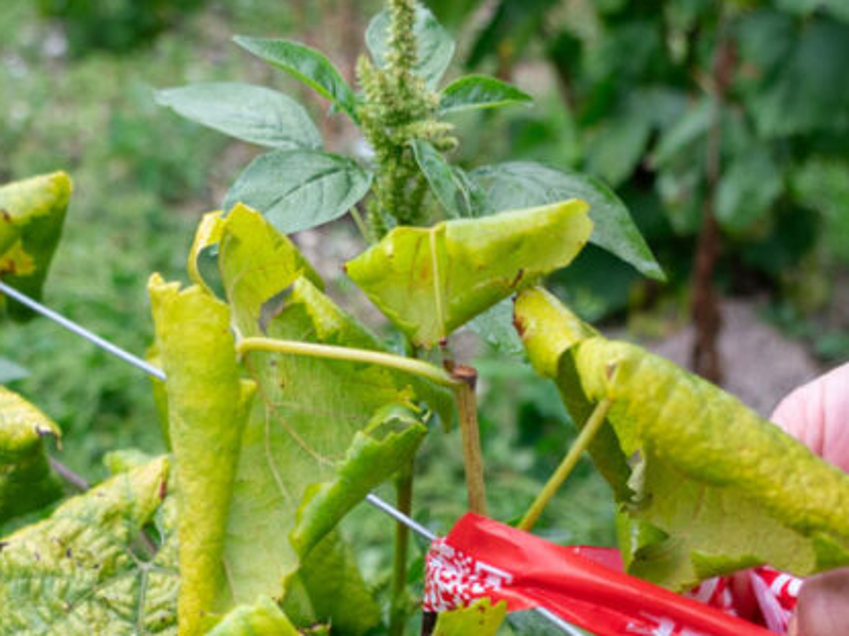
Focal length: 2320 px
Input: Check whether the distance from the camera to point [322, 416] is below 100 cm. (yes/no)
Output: yes
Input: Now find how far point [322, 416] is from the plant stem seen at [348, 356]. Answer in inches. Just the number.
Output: 1.4
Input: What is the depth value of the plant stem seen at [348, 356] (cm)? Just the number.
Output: 62.6
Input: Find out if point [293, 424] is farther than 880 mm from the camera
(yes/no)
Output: no
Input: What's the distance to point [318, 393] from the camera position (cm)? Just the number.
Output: 65.5
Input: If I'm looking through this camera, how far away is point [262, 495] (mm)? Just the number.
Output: 650
